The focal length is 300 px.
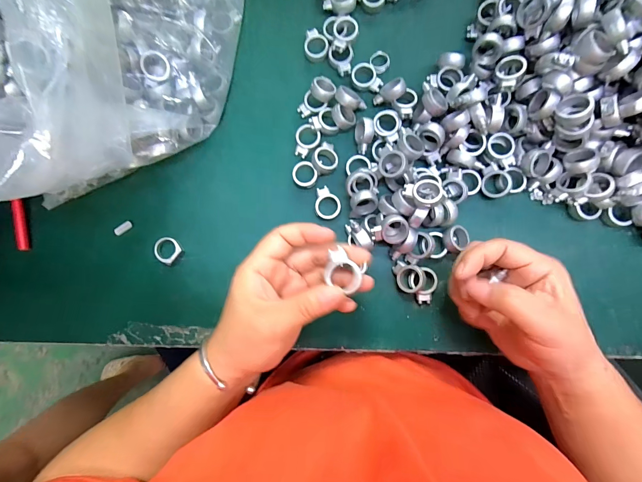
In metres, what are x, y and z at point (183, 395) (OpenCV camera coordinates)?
(-0.099, 0.112, 0.216)

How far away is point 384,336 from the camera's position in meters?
0.295

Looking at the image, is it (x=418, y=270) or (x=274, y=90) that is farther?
(x=274, y=90)

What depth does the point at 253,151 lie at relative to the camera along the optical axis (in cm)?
32.3

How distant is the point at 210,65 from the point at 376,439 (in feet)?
1.200

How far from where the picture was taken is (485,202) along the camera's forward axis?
0.300m

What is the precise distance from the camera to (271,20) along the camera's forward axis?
0.334m

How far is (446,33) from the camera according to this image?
1.049 ft

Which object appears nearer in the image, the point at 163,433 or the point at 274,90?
the point at 163,433

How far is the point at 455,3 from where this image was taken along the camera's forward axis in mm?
318

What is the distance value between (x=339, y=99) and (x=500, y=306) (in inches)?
9.18

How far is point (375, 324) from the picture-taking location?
297 mm

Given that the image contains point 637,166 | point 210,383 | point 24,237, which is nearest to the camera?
point 210,383

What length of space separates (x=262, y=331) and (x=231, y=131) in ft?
0.744

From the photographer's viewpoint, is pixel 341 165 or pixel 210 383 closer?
pixel 210 383

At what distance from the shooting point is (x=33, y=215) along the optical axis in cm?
32.7

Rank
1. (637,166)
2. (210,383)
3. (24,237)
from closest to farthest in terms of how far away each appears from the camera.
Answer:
(210,383)
(637,166)
(24,237)

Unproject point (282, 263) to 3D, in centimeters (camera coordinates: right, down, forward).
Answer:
(-2.9, 1.7, 22.8)

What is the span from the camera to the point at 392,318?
0.974 feet

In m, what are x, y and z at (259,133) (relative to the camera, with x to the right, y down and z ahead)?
(-0.067, -0.116, 0.323)

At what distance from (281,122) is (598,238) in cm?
33.8

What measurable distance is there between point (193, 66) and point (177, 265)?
20.6 centimetres

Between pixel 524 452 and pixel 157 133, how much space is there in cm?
37.6
